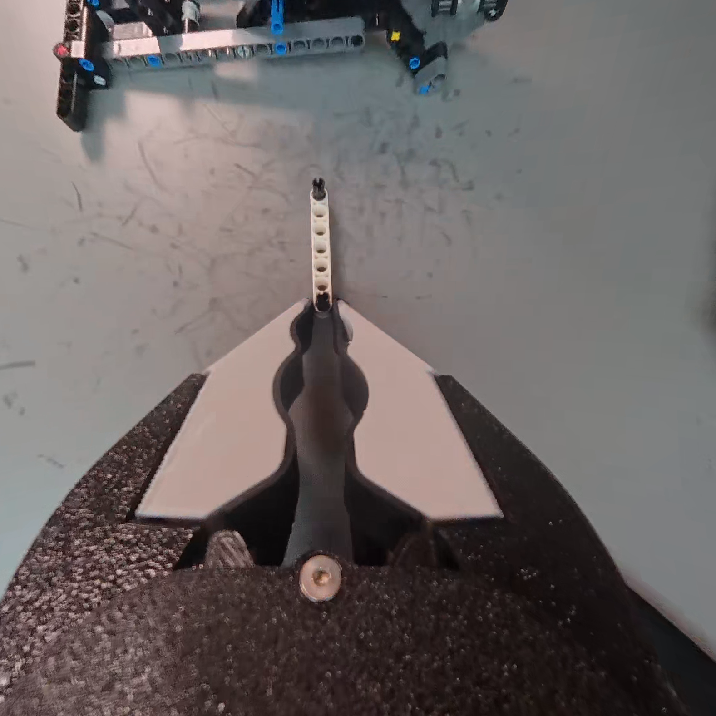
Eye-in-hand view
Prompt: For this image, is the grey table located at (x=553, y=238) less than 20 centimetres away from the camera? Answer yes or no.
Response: Yes

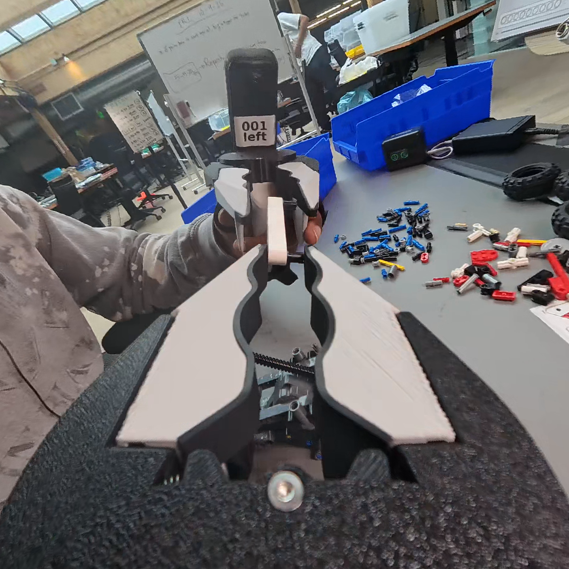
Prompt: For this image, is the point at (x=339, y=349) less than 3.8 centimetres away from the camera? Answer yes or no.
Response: No

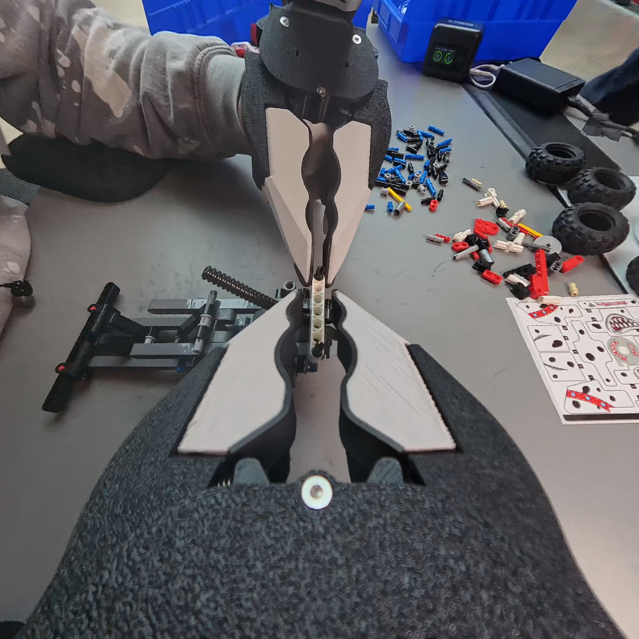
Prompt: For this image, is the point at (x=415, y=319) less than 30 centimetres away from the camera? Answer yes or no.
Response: Yes

